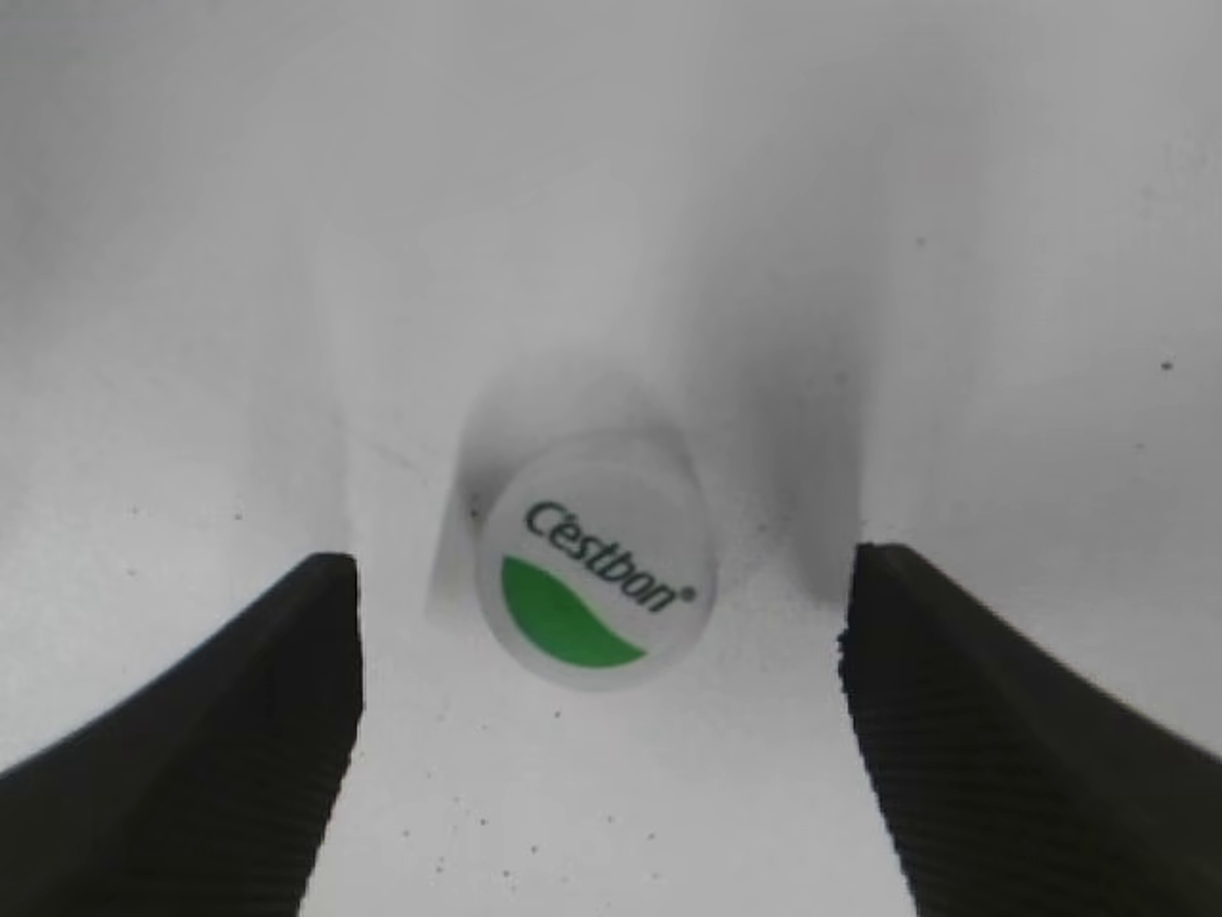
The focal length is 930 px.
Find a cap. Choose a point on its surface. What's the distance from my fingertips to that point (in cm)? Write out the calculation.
Where the fingertips would meet: pixel (606, 620), depth ≈ 12.1 cm
Cap: pixel (596, 558), depth ≈ 11.1 cm
Ahead = object depth − fingertip depth = 11.1 − 12.1 = -1.0 cm
Right of the fingertips ≈ -0.1 cm
Down from the fingertips ≈ -0.9 cm
Straight-line distance = √(ahead² + right² + down²) = √((-1.0)² + (-0.1)² + (-0.9)²) = 1.3 cm
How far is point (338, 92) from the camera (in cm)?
12.3
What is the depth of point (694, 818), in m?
0.134
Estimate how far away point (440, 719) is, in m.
0.137
